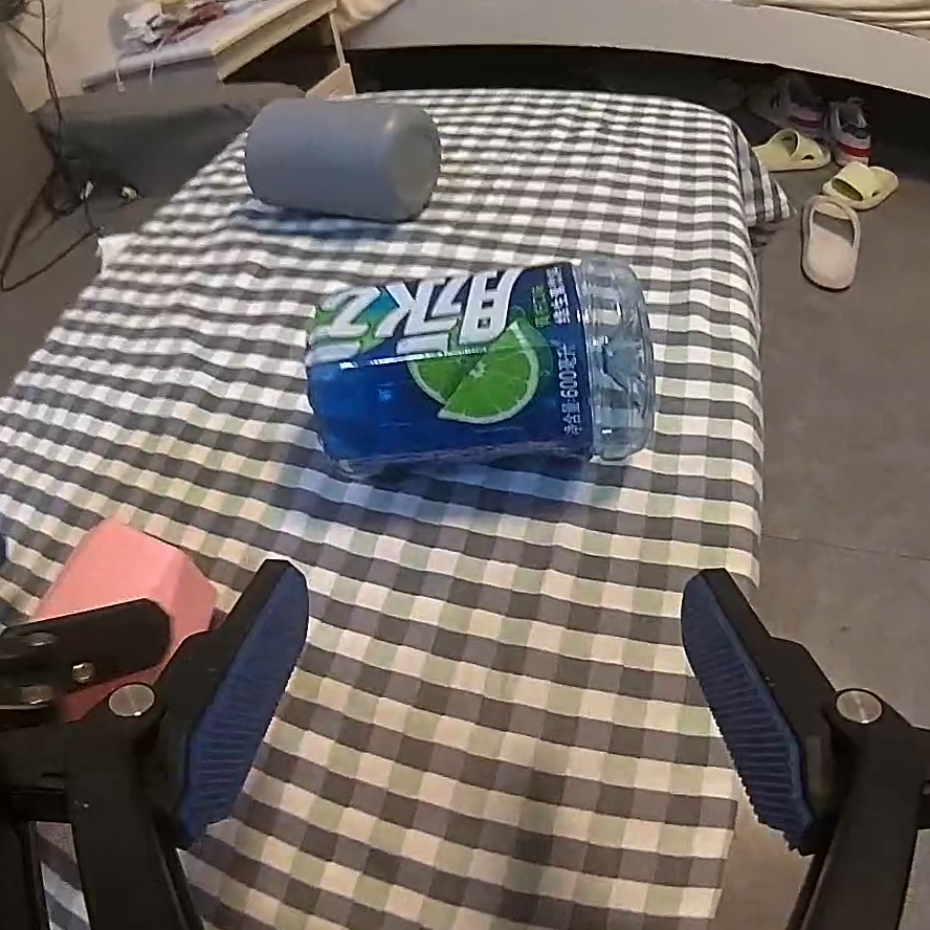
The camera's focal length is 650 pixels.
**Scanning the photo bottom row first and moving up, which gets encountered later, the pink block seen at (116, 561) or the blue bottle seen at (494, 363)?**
the blue bottle

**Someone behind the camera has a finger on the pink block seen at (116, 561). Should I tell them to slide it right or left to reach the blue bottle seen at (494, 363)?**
right

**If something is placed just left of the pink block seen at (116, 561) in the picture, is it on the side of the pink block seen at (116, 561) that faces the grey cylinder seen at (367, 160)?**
no

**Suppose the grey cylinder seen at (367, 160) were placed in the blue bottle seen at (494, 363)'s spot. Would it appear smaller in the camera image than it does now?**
no

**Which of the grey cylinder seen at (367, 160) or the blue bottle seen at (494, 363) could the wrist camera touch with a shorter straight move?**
the blue bottle

